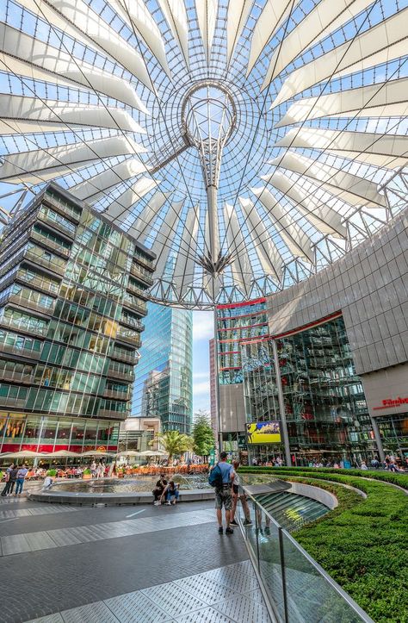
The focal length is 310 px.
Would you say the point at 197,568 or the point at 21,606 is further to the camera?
the point at 197,568

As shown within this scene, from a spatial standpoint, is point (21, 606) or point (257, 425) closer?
point (21, 606)

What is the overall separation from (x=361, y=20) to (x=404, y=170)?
1427 cm

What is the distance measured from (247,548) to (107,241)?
1768 inches

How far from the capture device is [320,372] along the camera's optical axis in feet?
150

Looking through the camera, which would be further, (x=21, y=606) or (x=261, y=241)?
(x=261, y=241)

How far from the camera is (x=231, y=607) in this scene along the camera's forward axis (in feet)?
12.2

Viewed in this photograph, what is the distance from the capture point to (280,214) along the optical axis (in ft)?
121

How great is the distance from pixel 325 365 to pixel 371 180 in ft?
83.3

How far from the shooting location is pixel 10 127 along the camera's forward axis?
79.6ft

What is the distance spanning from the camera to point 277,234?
41.4 meters

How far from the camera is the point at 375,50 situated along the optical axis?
20.0 meters

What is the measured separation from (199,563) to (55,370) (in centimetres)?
3644

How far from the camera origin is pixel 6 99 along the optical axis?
22.6 metres

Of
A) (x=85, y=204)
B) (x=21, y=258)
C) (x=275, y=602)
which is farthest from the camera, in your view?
(x=85, y=204)

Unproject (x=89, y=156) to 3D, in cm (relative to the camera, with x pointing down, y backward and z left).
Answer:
(-1411, -2867, 1047)

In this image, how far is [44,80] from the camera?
22.4m

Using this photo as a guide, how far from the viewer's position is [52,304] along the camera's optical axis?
38.2m

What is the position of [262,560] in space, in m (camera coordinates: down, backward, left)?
(3.38, -4.28, -0.79)

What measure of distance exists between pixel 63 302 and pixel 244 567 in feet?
129

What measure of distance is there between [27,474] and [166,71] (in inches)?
1447

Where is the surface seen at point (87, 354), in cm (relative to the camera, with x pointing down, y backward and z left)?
(560, -4094, 1517)

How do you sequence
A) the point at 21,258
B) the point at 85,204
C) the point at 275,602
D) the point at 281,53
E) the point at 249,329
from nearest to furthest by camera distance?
the point at 275,602
the point at 281,53
the point at 21,258
the point at 85,204
the point at 249,329
